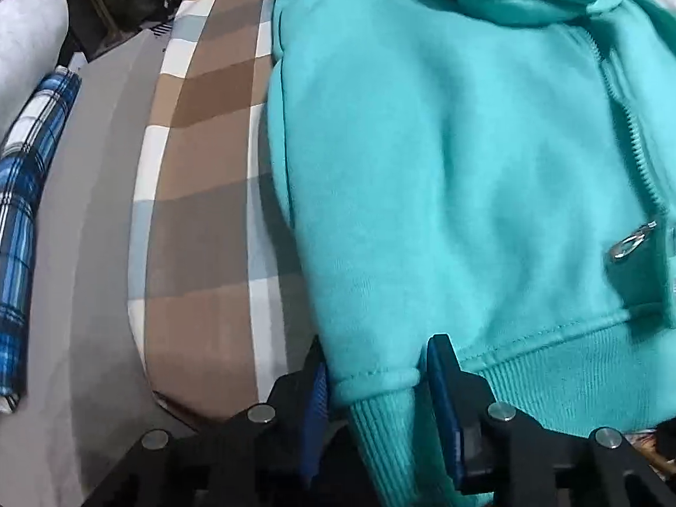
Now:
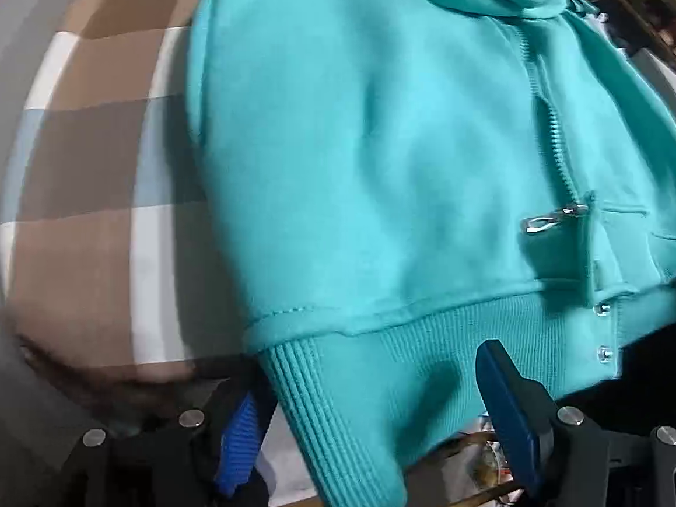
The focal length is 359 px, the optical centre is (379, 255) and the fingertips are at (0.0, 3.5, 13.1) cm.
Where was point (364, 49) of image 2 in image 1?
[431, 92]
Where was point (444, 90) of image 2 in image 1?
[518, 118]
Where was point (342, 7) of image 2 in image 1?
[403, 52]
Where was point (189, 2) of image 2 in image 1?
[263, 76]
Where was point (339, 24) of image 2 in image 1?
[403, 71]
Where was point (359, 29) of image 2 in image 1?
[423, 71]
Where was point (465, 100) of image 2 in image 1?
[541, 123]
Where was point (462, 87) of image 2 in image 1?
[536, 109]
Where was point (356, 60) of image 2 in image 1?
[424, 106]
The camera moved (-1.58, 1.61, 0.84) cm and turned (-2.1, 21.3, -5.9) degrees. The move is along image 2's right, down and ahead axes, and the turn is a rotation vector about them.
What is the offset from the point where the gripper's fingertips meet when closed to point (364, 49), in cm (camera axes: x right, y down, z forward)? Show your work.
Same point in image 1: (431, 92)
Lens distortion: too large to triangulate
Depth by eye ≈ 14.5 cm
Right of the camera ≈ -0.7 cm
Down from the camera ≈ -9.4 cm
From the fingertips = (right, down, depth) - fingertips = (-0.7, -9.4, 14.5) - (0.0, 3.5, 13.1) = (-0.7, -12.9, 1.4) cm
Between the fingers? no
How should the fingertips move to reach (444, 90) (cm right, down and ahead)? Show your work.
Same point in image 1: (518, 118)
Lens distortion: too large to triangulate
Depth by eye ≈ 15.5 cm
Right of the camera ≈ 3.1 cm
Down from the camera ≈ -7.8 cm
From the fingertips = (right, down, depth) - fingertips = (3.1, -7.8, 15.5) - (0.0, 3.5, 13.1) = (3.1, -11.3, 2.4) cm
Between the fingers? no
